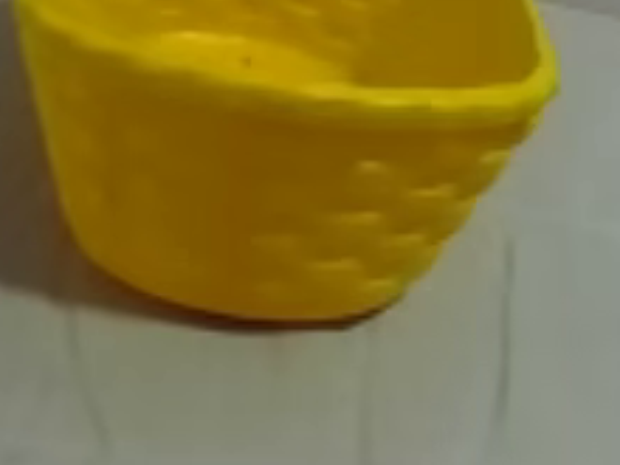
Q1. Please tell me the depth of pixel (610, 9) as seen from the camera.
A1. 71.2 centimeters

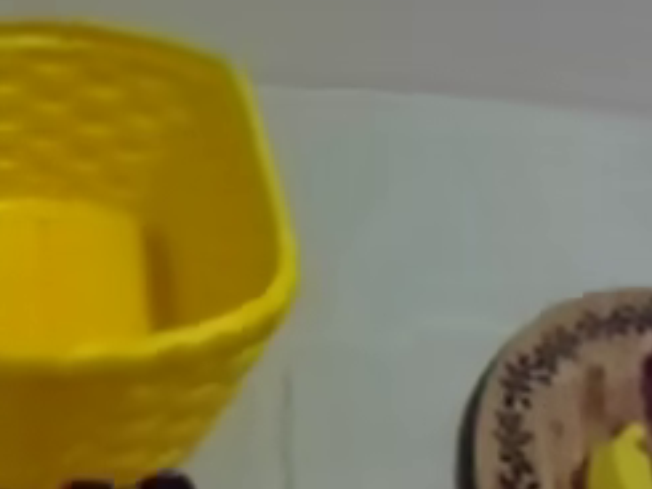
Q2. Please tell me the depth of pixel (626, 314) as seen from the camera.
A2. 61.1 centimeters

